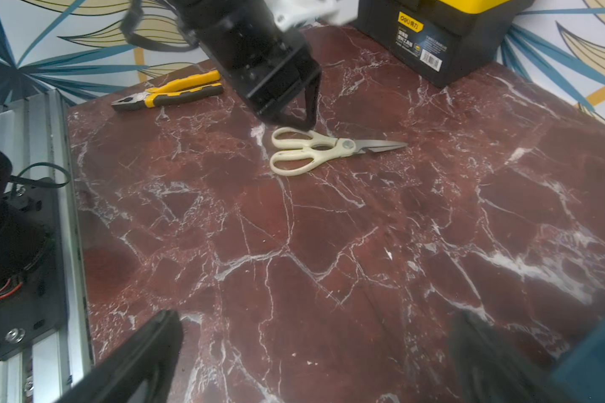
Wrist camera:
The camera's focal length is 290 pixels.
Q: What is the remaining forward travel for the fingers to reach the scissors at (335, 147)?
A: Roughly 306 mm
Q: teleop check: sideways distance from claw to the scissors at (335, 147)?
A: Right by 28 mm
